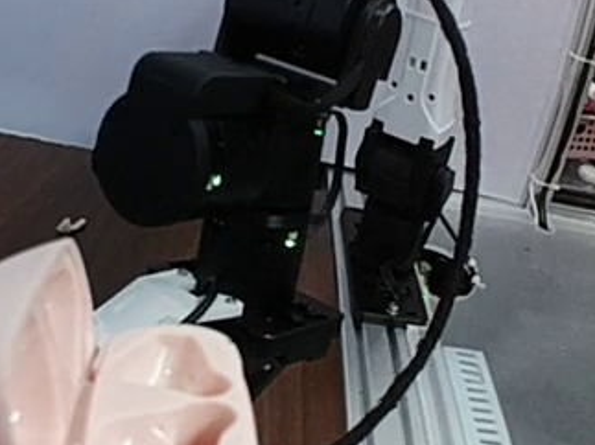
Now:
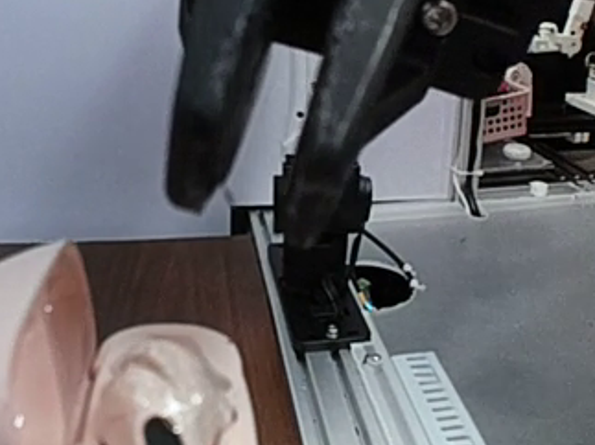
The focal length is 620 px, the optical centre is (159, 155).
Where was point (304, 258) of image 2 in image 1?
[377, 229]
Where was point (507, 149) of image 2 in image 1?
[582, 170]
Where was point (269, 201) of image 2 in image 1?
[351, 163]
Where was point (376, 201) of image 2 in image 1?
[456, 189]
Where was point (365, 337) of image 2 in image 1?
[422, 321]
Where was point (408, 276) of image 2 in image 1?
[471, 271]
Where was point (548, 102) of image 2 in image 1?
out of view
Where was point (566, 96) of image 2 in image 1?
out of view
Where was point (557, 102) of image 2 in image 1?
out of view
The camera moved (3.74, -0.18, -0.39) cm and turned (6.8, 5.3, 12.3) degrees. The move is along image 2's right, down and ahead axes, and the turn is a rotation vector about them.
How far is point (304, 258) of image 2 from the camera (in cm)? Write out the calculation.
Same point in image 1: (377, 229)
Lens distortion: too large to triangulate
Depth by eye ≈ 56.9 cm
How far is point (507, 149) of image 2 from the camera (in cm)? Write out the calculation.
Same point in image 1: (582, 170)
Lens distortion: too large to triangulate
Depth by eye ≈ 92.8 cm
